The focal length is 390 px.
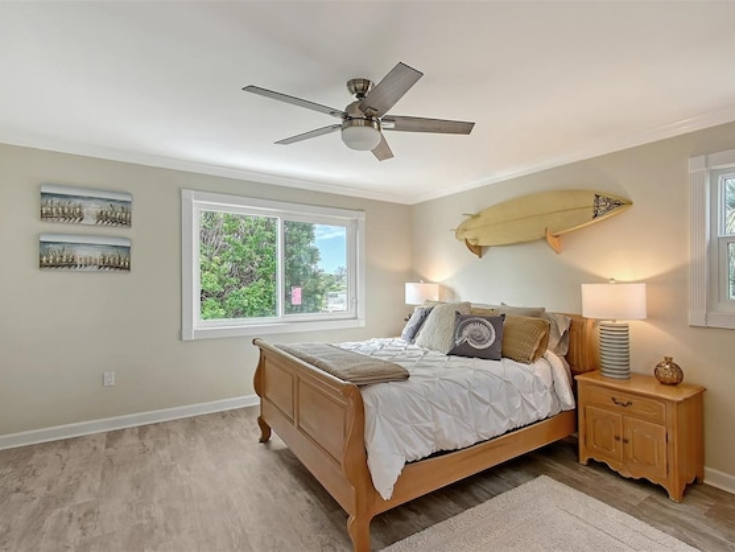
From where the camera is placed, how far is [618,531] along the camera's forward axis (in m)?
2.04

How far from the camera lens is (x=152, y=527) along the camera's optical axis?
2172mm

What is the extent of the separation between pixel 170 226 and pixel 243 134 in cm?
137

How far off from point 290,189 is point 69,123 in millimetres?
2045

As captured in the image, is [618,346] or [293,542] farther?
[618,346]

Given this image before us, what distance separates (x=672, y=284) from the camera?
2.73m

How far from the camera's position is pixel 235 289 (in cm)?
431

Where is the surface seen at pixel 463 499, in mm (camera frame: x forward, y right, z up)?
(2399, 606, -1398)

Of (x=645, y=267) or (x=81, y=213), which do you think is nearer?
(x=645, y=267)

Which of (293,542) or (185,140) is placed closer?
(293,542)

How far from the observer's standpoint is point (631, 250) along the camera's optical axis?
2987mm

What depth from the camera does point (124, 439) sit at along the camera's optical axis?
336 centimetres

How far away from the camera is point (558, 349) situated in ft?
10.3

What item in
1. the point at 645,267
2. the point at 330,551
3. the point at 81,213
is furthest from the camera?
the point at 81,213

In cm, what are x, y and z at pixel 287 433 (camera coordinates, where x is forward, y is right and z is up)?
(280, -57, -113)

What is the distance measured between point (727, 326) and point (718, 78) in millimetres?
1547

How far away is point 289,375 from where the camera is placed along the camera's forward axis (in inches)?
110

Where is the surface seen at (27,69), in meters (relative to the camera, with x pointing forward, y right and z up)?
(2.21, -1.87, 1.14)

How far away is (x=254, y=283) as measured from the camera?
14.5 ft

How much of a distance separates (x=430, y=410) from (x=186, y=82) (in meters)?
2.37

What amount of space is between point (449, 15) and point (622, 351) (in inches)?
99.7

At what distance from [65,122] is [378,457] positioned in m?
3.23

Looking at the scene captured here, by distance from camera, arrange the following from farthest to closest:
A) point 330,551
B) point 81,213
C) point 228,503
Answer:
1. point 81,213
2. point 228,503
3. point 330,551
